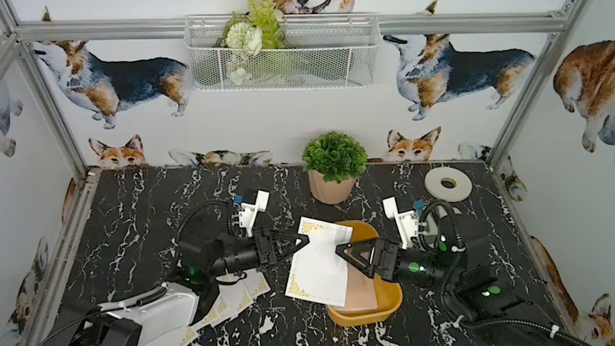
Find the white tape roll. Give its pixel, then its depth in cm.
(433, 180), 121.0 cm
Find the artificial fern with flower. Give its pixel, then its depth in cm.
(245, 36), 83.7 cm
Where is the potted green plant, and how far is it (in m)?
(333, 161), 1.013 m
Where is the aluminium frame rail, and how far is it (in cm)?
(25, 22), 93.8 cm
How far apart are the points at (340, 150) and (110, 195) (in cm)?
63.1
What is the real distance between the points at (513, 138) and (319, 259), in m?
0.744
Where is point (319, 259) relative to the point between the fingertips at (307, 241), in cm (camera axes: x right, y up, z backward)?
2.1, -3.3, 0.4
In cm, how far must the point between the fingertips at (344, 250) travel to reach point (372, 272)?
9.7
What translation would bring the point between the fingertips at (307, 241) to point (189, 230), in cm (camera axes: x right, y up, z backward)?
-19.3, 2.5, 10.4
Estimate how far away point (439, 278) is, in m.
0.664
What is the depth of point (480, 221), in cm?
111.3
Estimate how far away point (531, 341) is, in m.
0.536
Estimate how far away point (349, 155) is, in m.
1.022
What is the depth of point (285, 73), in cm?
89.9
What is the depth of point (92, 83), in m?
1.063
